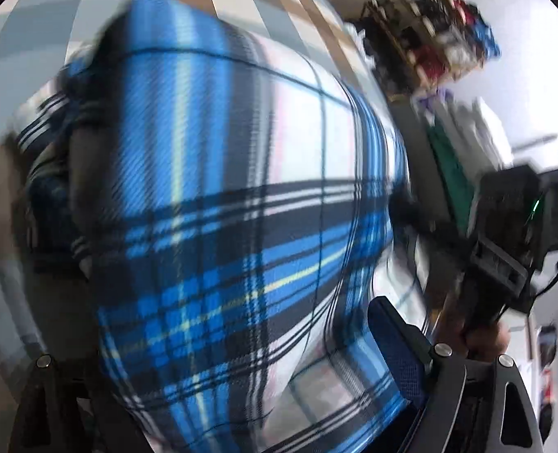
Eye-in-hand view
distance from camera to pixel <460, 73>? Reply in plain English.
The depth of pixel <460, 73> is 34.4 inches.
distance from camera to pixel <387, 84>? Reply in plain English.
The depth of pixel <387, 84> is 43.7 inches.
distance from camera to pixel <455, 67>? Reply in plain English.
The depth of pixel <455, 67> is 32.5 inches.
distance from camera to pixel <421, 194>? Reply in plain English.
The depth of pixel <421, 194> is 15.4 inches.
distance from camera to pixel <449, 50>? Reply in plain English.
The depth of pixel <449, 50> is 30.8 inches.
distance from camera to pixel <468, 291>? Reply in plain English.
The depth of pixel <468, 291> is 5.8 inches.
